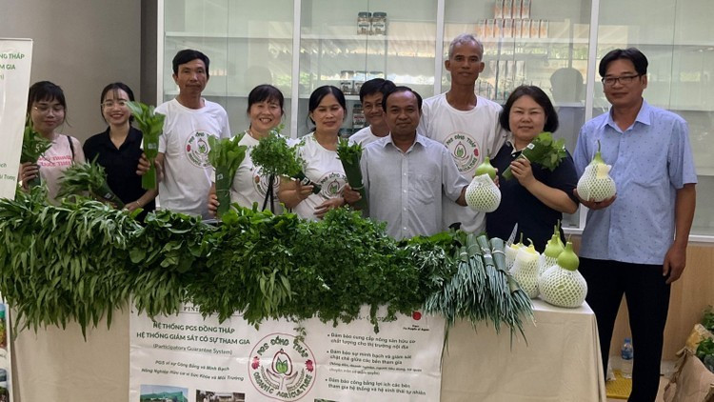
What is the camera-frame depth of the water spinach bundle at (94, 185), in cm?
262.3
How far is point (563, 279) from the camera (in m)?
1.947
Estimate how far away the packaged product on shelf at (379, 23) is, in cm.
424.6
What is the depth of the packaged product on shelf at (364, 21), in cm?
425.0
